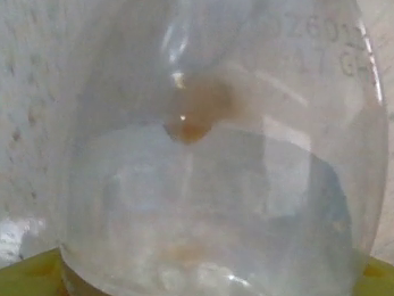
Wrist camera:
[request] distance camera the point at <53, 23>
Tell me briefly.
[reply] 16.9cm or so.
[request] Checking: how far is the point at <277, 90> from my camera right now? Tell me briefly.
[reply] The point at <277, 90> sits about 18.8cm away.
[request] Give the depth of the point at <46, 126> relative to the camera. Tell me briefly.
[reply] Roughly 17.7cm from the viewpoint.
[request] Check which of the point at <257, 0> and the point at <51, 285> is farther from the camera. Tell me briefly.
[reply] The farther one is the point at <257, 0>.
